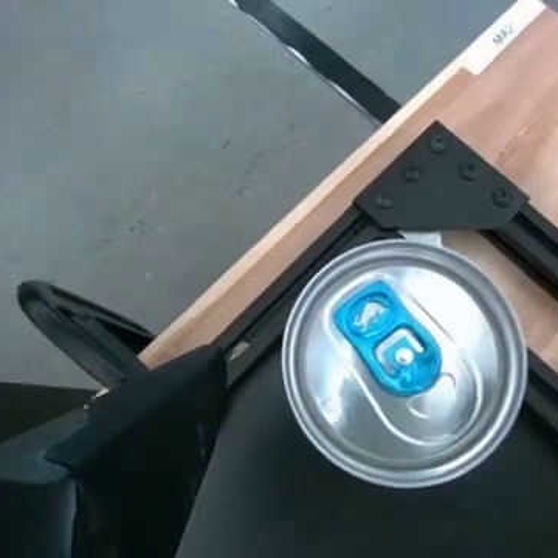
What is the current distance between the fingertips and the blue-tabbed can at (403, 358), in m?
0.005 m.
